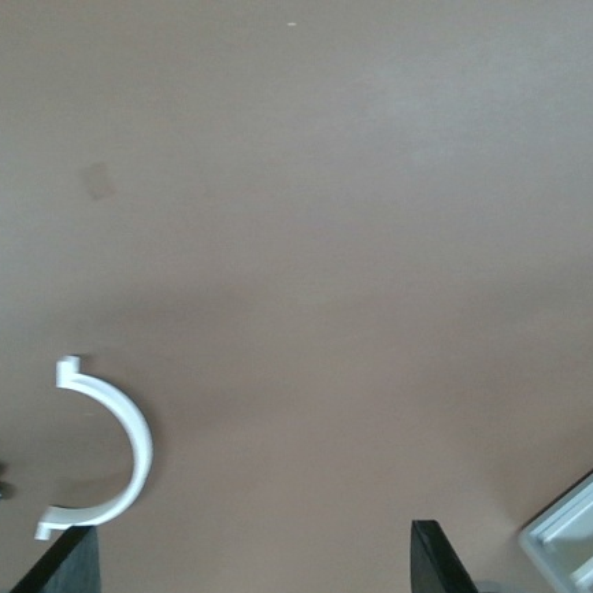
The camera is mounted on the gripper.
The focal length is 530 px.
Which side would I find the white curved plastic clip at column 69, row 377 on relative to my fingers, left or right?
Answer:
left
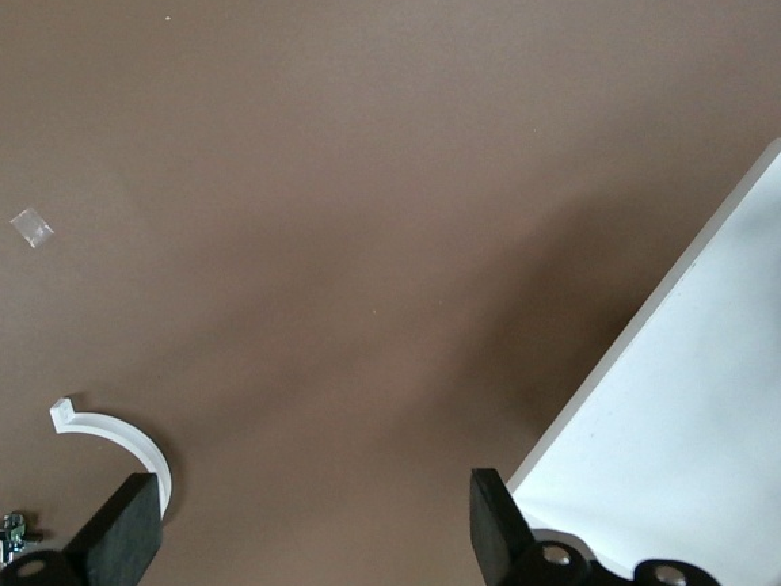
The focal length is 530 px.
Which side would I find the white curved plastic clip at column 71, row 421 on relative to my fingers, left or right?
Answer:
left
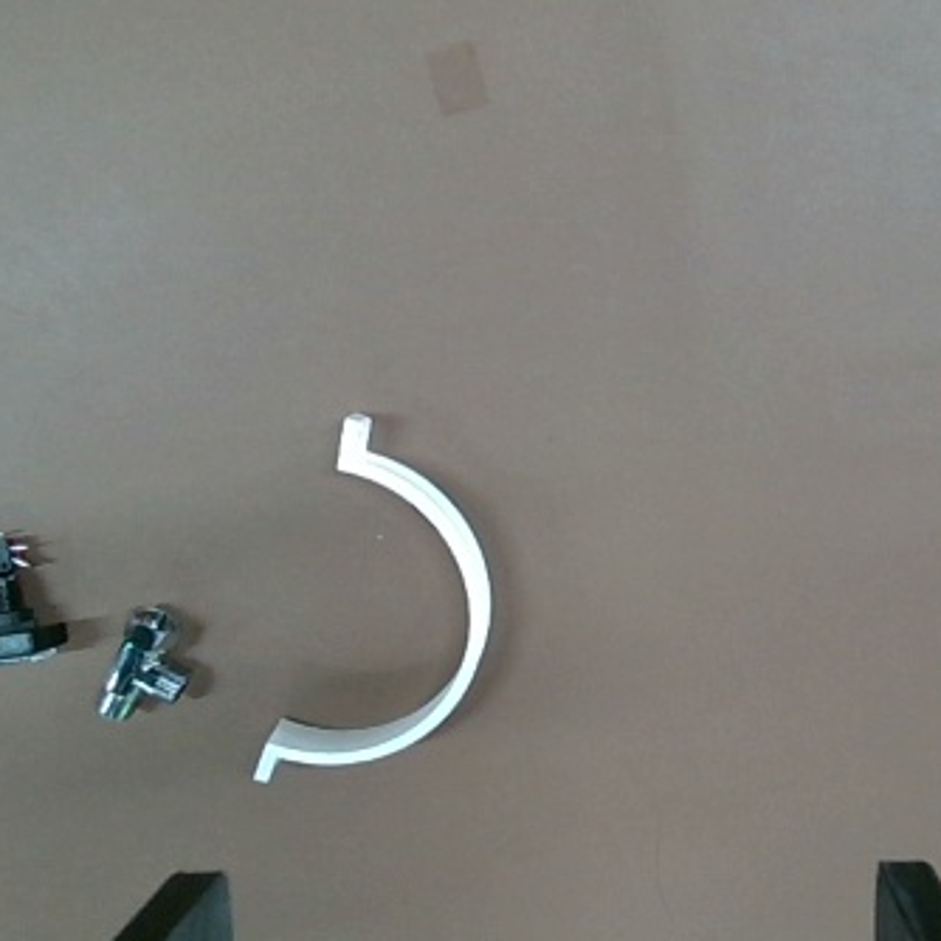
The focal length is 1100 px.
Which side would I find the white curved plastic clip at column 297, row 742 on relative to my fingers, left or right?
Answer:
left
